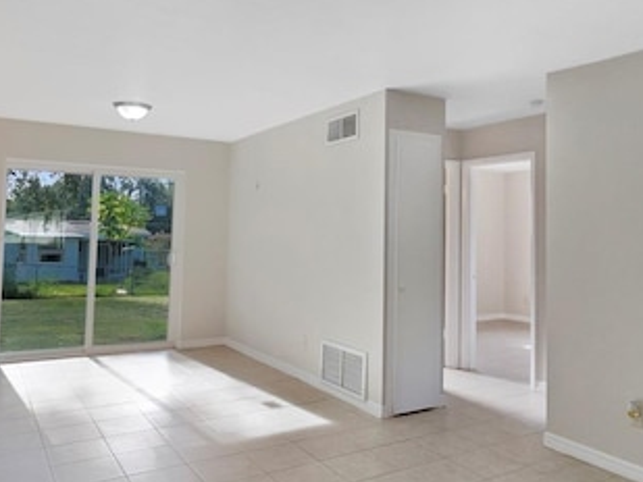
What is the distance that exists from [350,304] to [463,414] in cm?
121

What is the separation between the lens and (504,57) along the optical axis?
3568 mm

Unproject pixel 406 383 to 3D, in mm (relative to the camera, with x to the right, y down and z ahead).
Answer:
(665, 1077, 4594)

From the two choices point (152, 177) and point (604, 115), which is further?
point (152, 177)

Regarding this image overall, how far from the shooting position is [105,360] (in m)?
6.24

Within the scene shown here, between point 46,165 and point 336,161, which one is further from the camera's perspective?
point 46,165

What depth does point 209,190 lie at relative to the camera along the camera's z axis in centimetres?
710

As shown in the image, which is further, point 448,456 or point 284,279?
point 284,279

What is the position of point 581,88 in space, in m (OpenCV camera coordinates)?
(1.66, -0.98, 3.63)

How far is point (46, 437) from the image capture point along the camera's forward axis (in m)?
4.04

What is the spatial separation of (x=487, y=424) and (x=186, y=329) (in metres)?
3.79

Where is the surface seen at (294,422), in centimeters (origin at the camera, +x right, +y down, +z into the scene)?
(-18, 129, 435)

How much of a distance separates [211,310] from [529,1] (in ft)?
17.5

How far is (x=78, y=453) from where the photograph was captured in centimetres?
375

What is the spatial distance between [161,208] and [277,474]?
4.21 metres

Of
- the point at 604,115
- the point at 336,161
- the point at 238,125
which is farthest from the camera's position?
the point at 238,125

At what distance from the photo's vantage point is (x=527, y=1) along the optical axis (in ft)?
8.78

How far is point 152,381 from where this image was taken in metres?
5.46

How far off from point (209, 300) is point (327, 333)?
7.71 ft

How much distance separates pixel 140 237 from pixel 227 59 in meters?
3.57

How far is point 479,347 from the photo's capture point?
7.21 metres

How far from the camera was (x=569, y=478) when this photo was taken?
11.2 ft

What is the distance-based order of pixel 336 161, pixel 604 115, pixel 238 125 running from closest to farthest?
pixel 604 115 < pixel 336 161 < pixel 238 125
